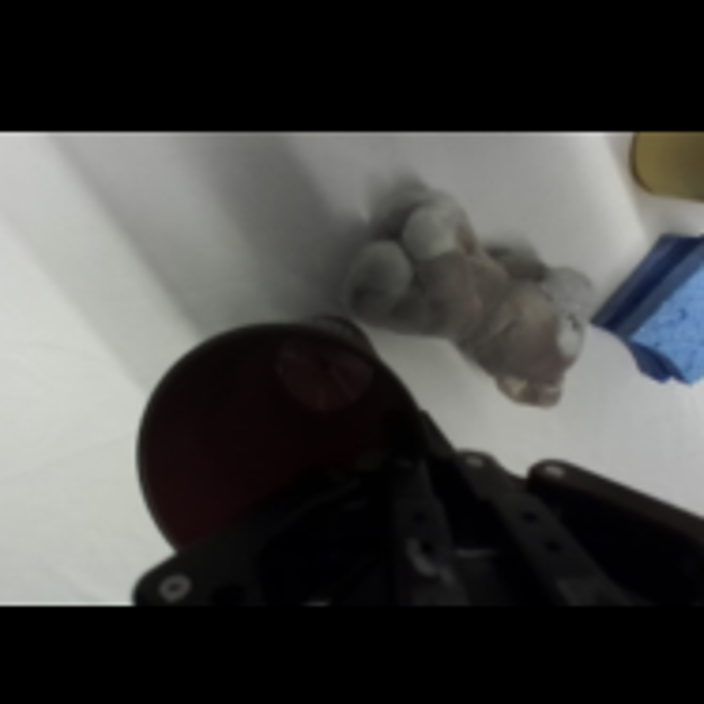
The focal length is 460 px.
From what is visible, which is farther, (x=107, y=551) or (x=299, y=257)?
(x=107, y=551)

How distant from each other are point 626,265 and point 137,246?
297 mm

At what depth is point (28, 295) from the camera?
27.0 cm

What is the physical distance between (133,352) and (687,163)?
0.317 m

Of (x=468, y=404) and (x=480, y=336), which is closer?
(x=480, y=336)

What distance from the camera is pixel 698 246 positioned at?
0.262 m

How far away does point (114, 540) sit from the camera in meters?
0.319

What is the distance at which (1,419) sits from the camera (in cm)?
28.9

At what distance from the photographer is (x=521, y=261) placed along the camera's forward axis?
24.7 cm

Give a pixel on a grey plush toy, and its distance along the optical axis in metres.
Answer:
(464, 295), 0.233 metres

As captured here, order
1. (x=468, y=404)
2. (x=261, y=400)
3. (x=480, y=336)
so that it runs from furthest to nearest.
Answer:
(x=468, y=404) → (x=480, y=336) → (x=261, y=400)

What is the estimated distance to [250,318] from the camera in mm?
283

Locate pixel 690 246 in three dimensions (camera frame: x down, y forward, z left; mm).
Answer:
(-59, 266, -189)

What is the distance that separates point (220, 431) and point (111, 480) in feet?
0.575

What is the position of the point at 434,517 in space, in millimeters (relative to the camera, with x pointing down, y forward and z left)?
(33, 90, -16)

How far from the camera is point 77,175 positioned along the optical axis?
25.5cm

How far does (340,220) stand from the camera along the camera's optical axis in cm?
27.2

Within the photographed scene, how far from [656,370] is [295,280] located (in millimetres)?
229
